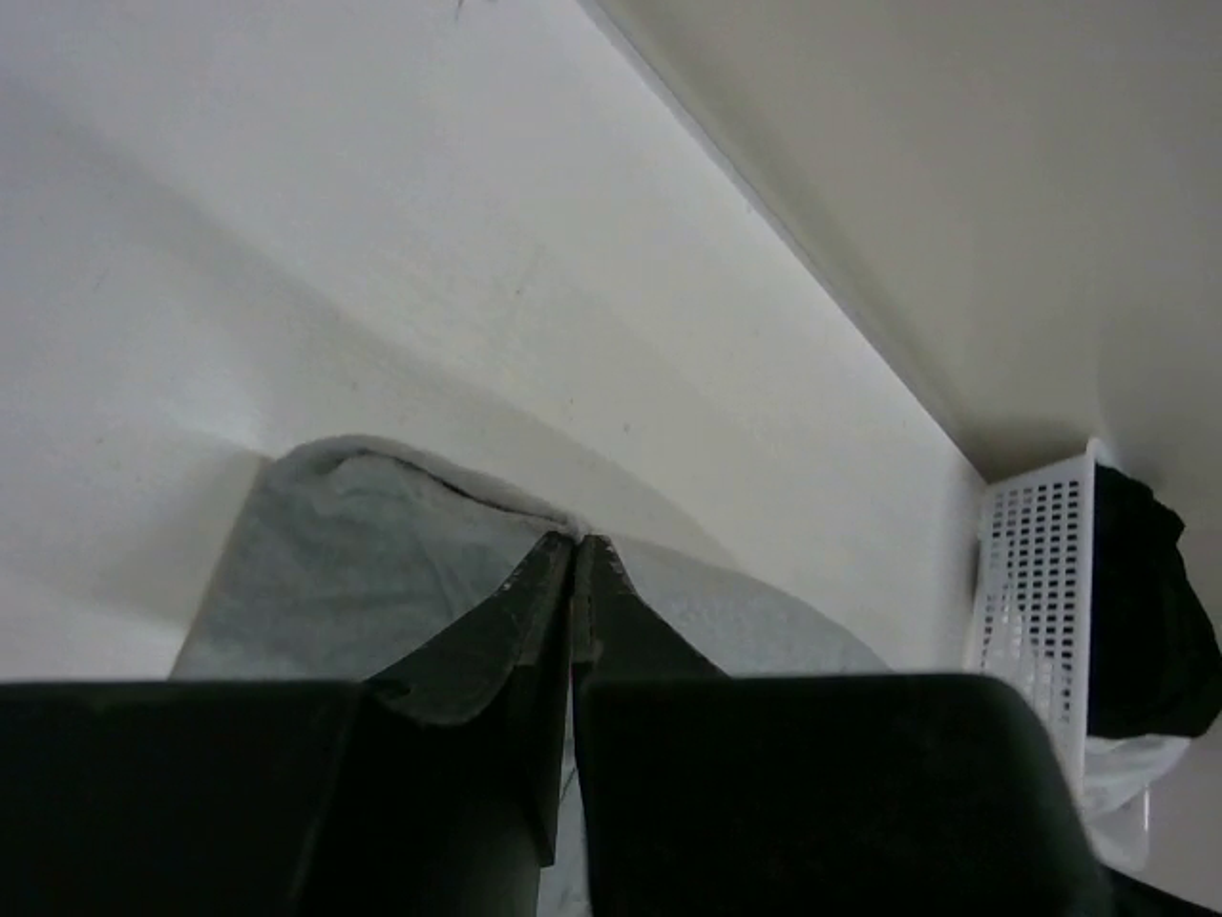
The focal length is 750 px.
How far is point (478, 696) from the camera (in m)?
0.07
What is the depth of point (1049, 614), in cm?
63.9
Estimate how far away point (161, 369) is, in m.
0.24
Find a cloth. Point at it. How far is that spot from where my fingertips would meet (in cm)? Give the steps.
Where the fingertips would meet: pixel (573, 552), depth ~ 14.9 cm
Cloth: pixel (1156, 660), depth ~ 64.5 cm
Forward = object depth - fingertip depth = 64.5 - 14.9 = 49.6 cm
Right of the fingertips ~ 49.5 cm
Down from the fingertips ~ 15.1 cm
Distance = sqrt(forward**2 + right**2 + down**2) = sqrt(49.6**2 + 49.5**2 + 15.1**2) = 71.7 cm
